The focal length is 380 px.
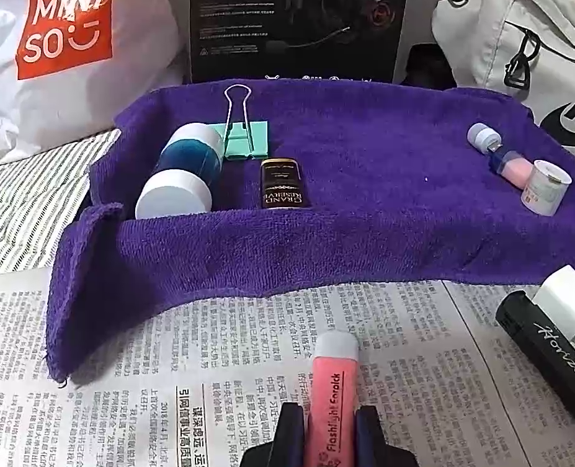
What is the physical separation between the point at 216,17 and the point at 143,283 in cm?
29.3

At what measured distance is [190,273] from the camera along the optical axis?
0.154 meters

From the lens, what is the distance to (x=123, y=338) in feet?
0.477

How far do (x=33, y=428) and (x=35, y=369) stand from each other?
0.093 ft

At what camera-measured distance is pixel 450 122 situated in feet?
1.049

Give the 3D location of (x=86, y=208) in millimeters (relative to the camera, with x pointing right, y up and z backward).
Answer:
(-82, 14, -142)

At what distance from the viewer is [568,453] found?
0.323 ft

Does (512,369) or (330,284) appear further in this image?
(330,284)

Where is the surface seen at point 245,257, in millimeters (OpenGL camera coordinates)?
(-17, -9, -152)

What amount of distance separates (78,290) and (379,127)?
265 mm

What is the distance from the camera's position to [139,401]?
123 millimetres

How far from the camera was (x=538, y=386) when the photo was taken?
0.408 feet

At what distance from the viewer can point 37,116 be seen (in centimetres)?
28.1

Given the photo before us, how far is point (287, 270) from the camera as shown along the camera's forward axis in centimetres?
15.8

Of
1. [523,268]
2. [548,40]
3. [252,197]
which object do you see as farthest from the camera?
[548,40]

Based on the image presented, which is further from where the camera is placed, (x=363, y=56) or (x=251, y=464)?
(x=363, y=56)

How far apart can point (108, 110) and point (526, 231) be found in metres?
0.338

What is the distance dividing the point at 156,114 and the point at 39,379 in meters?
0.205

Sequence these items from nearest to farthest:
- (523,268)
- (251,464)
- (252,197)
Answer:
(251,464) < (523,268) < (252,197)

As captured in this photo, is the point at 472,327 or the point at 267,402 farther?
the point at 472,327

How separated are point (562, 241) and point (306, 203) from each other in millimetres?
137

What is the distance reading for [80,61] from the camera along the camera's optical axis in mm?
260

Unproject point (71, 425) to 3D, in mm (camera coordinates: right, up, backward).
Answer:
(-84, -65, -112)
